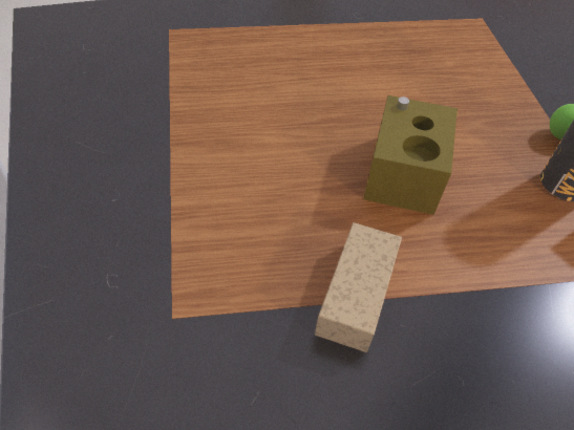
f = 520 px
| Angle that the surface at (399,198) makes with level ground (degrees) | 90° |
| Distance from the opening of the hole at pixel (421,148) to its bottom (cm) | 1.3 cm |
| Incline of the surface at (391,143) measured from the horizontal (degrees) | 0° |
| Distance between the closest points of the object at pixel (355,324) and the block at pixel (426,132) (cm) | 6.0 cm |
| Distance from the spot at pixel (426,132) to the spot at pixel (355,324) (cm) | 21.5 cm |
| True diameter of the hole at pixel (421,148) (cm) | 3.5 cm |
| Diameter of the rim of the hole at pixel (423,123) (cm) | 2.2 cm |
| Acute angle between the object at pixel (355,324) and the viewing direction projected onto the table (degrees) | 16° |
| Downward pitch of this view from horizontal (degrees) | 49° |
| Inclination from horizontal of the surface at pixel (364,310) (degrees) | 0° |
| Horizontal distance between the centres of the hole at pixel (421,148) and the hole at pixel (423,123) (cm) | 3.7 cm |
